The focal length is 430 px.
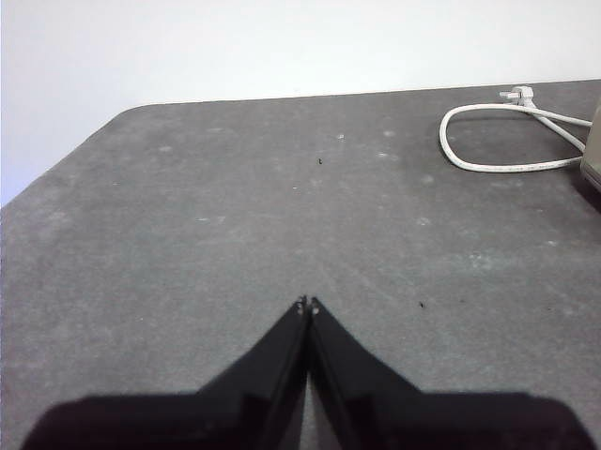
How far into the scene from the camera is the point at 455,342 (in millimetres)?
270

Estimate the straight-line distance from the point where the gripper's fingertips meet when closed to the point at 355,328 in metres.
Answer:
0.162

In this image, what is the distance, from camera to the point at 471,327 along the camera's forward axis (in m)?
0.280

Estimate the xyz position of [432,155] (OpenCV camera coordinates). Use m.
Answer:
(0.149, -0.084, 0.508)

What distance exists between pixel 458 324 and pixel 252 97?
589 millimetres

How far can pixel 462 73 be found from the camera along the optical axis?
733 millimetres

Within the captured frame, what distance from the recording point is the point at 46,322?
31.0 centimetres

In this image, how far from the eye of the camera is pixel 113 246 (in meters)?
0.387

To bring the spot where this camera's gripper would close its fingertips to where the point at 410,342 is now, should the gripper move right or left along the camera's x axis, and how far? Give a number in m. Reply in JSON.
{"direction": "right", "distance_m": 0.066}

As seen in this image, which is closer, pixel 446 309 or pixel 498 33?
pixel 446 309

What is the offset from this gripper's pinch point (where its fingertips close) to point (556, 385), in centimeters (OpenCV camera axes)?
(14.0, 6.4, 10.8)

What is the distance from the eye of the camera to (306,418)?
0.767 feet

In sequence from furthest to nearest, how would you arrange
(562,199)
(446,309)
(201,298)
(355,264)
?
(562,199), (355,264), (201,298), (446,309)

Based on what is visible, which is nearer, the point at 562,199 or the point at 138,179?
the point at 562,199

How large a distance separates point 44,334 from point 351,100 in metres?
0.564

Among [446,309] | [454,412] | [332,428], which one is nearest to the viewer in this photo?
[454,412]

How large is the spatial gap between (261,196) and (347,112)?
281 millimetres

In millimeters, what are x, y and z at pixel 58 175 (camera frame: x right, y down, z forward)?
(-307, -61, 529)

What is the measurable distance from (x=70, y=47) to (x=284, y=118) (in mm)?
380

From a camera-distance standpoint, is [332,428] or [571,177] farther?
[571,177]

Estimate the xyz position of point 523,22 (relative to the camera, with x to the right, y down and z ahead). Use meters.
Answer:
(0.347, -0.328, 0.688)

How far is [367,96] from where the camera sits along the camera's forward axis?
72.8 centimetres

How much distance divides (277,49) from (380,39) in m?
0.171

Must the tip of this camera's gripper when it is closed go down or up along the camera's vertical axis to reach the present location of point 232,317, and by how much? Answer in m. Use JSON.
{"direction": "down", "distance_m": 0.039}

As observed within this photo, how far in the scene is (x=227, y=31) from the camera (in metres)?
0.695

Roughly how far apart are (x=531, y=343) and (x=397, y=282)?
0.311 feet

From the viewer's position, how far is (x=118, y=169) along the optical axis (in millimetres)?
534
